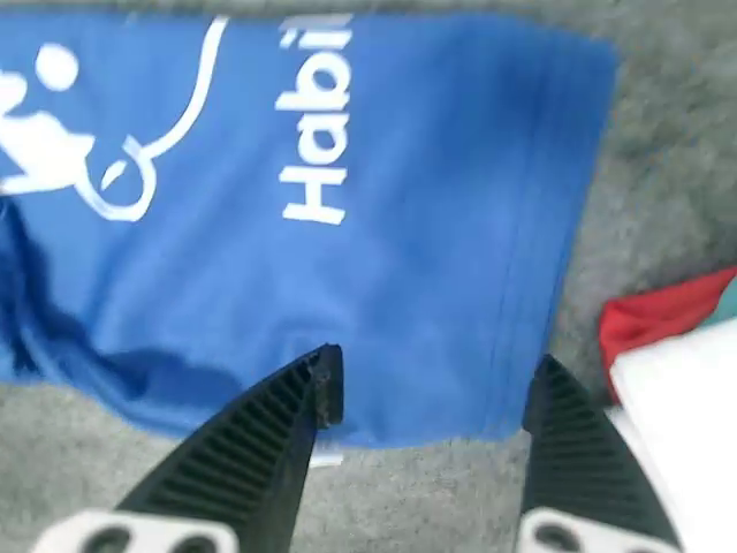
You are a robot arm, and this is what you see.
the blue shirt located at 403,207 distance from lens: 17.7 cm.
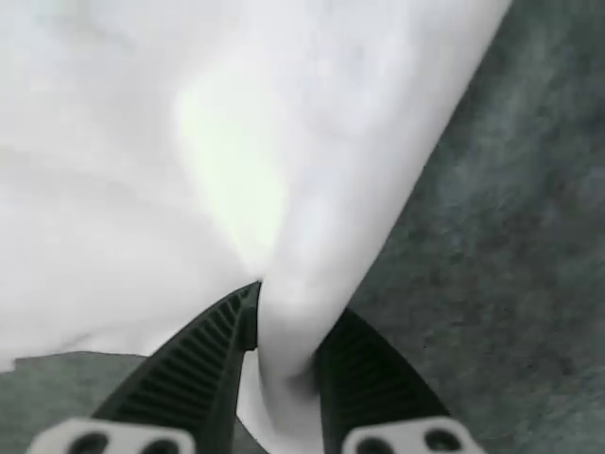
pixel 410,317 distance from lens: 14.9 cm.
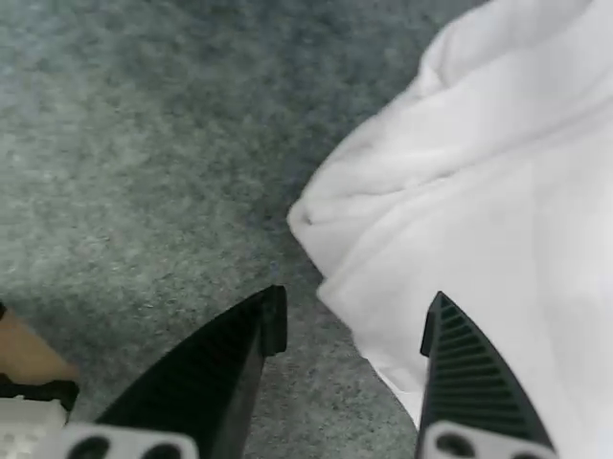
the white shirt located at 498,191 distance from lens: 14.8 cm.
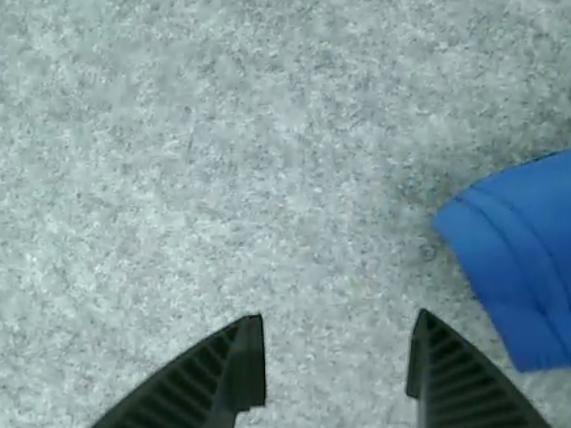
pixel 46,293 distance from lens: 22.6 cm.
